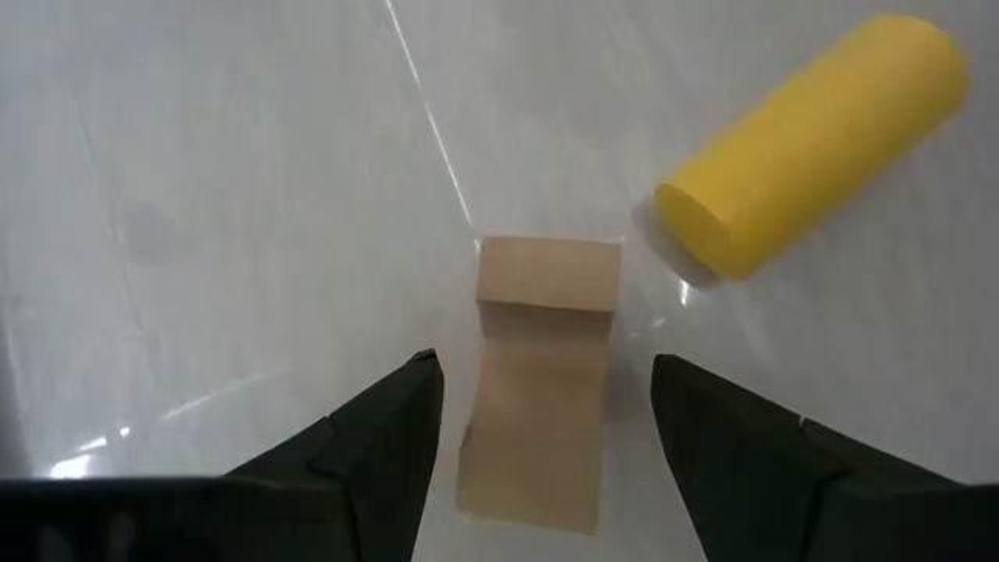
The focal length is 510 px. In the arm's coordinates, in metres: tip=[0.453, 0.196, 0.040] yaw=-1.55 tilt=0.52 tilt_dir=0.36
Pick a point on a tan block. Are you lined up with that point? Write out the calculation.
Tan block: pixel (543, 352)
Where the gripper would land: (552, 373)
Gap right in the picture: about -0.002 m
Gap up in the picture: about 0.005 m
Picture right, in the arm's axes = (cos(yaw), sin(yaw)) = (cos(-1.55), sin(-1.55)) = (0.021, -1.000)
Picture up, in the arm's axes = (-sin(yaw), cos(yaw)) = (1.000, 0.021)
Move = gap right * picture right + gap up * picture up = -0.002 * (0.021, -1.000) + 0.005 * (1.000, 0.021) = (0.005, 0.002) m
New position = tip + move = (0.453, 0.196) + (0.005, 0.002) = (0.458, 0.198) m
Length of the move = sqrt(0.005^2 + 0.002^2) = 0.005 m
Lined up (within 0.02 m)? 0.005 < 0.02, so yes
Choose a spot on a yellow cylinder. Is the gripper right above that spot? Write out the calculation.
Yellow cylinder: pixel (812, 141)
Where the gripper would land: (552, 373)
Gap right in the picture: about 0.055 m
Gap up in the picture: about 0.047 m
Picture right, in the arm's axes = (cos(yaw), sin(yaw)) = (cos(-1.55), sin(-1.55)) = (0.021, -1.000)
Picture up, in the arm's axes = (-sin(yaw), cos(yaw)) = (1.000, 0.021)
Move = gap right * picture right + gap up * picture up = 0.055 * (0.021, -1.000) + 0.047 * (1.000, 0.021) = (0.048, -0.054) m
New position = tip + move = (0.453, 0.196) + (0.048, -0.054) = (0.501, 0.142) m
Length of the move = sqrt(0.048^2 + (-0.054)^2) = 0.072 m
Lined up (within 0.02 m)? 0.072 >= 0.02, so no
